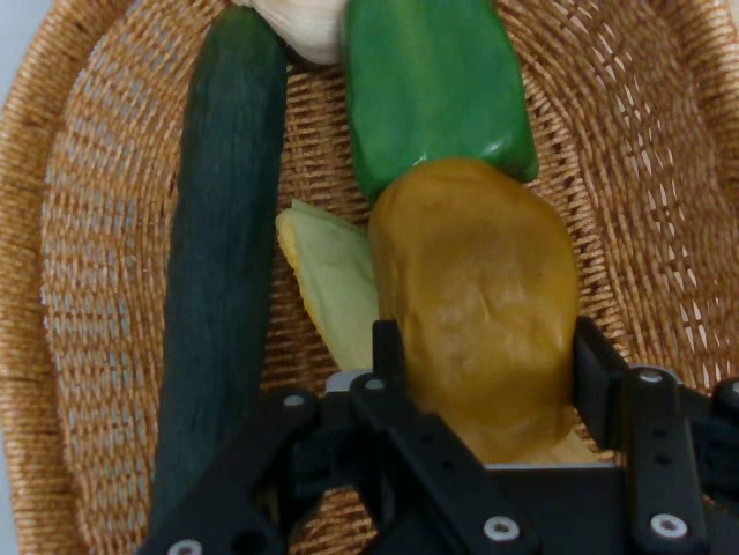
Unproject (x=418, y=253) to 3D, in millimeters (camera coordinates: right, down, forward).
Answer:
(13, -6, 181)

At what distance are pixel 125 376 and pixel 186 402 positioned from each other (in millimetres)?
54

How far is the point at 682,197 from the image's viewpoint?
23.1cm

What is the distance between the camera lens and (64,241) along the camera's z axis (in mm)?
273

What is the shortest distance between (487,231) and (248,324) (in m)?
0.104

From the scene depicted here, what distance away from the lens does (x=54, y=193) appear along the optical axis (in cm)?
27.0

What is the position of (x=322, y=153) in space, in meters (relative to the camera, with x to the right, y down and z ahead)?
(-0.019, -0.050, 0.283)

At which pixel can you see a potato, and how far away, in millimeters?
[473, 290], 172 millimeters

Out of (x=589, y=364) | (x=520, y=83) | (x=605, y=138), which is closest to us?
(x=589, y=364)

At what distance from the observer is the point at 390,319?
0.183 meters

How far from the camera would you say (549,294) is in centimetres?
17.4

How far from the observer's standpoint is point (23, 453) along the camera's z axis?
0.252 m

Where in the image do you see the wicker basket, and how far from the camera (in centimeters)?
[647, 150], 24.3 centimeters

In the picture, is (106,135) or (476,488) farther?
(106,135)

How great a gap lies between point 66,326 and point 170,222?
0.058 metres

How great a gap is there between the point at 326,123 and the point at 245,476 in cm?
19.5

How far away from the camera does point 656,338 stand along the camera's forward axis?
0.807 ft

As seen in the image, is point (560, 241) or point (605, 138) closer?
point (560, 241)

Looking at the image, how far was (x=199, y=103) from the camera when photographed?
0.252 m
